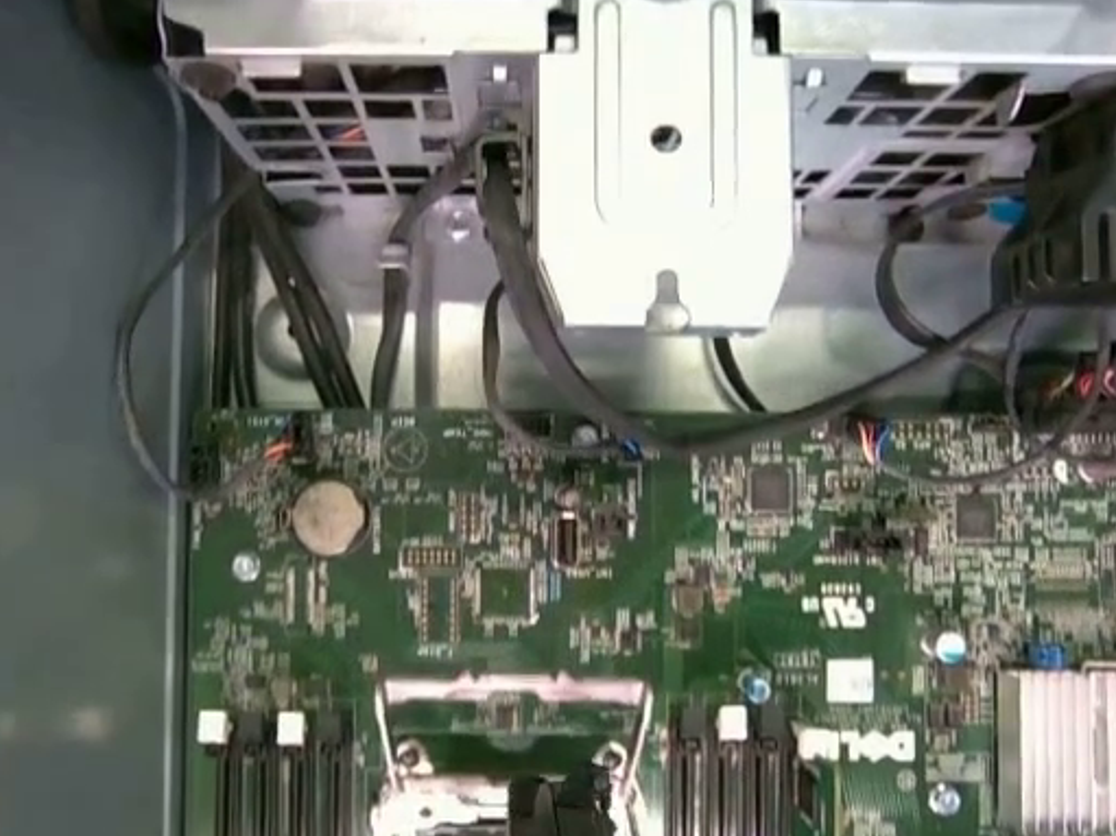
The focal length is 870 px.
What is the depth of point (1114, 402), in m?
0.24
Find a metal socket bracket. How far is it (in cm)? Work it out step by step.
Position in the image: (667, 219)
Endpoints: (538, 125), (789, 125)
Size in the image = 789 - 538 = 251 px
Actual size ~ 4.8 cm
Depth = focal length * actual size / size in the image = 870 * 4.8 / 251 = 16.6 cm
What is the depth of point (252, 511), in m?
0.24
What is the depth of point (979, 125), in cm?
20.0
